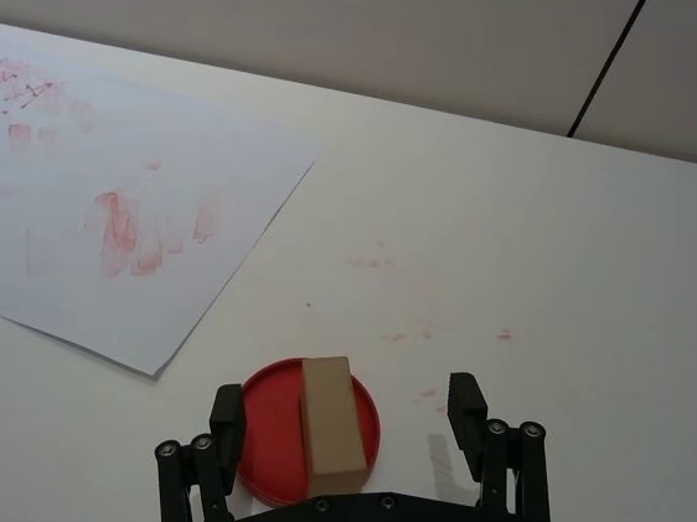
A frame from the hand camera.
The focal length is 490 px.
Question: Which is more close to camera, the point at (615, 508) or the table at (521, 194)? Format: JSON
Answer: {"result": "point at (615, 508)"}

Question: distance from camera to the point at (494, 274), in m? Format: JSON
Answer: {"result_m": 0.296}

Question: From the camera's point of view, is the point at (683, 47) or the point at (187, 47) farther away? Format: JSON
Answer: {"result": "point at (187, 47)"}

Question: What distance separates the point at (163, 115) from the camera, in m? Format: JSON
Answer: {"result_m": 0.357}

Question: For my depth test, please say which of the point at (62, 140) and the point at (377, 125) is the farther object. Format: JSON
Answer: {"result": "point at (377, 125)"}

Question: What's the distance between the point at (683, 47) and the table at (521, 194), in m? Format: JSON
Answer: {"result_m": 0.154}

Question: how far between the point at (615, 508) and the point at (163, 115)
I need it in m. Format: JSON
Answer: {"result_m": 0.361}

